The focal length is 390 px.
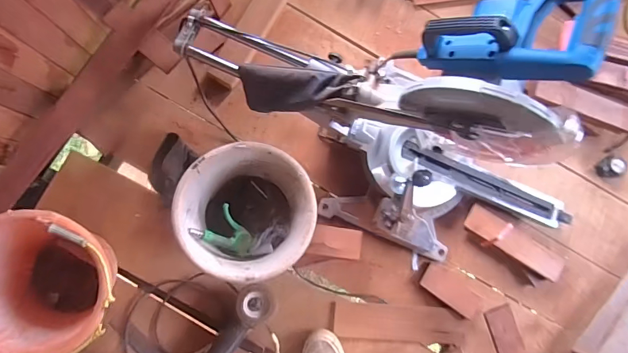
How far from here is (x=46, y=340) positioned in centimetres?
78.5

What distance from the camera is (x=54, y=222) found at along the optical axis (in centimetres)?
74.8

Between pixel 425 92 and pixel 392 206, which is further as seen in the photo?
pixel 392 206

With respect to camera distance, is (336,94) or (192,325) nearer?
(336,94)

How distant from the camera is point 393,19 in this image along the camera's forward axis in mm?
1059

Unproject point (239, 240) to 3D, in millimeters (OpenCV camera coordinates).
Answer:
(-165, 141, 877)

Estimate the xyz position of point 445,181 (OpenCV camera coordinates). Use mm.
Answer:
(321, 11, 948)

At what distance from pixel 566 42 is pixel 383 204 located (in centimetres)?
52.4

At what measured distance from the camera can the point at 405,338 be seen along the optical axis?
967mm

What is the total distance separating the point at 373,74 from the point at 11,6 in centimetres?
67.4

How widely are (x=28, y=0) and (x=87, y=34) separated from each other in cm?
19.2

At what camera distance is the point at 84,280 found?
95.1 cm

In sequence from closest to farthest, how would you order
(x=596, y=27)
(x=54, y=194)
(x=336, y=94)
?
(x=596, y=27)
(x=336, y=94)
(x=54, y=194)

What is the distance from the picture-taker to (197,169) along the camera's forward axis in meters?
0.801

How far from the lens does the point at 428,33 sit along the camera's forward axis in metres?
0.584

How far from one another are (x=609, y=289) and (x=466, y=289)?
0.395m

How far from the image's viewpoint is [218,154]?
0.807 metres

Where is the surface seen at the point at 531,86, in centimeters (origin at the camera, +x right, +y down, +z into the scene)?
(57.1, -23.6, 100.8)

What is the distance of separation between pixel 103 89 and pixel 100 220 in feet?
1.002

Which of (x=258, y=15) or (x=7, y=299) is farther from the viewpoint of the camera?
(x=258, y=15)

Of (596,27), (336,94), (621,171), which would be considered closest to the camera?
(596,27)

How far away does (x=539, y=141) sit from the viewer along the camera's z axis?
59.1 cm

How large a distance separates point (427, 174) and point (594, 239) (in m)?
0.640
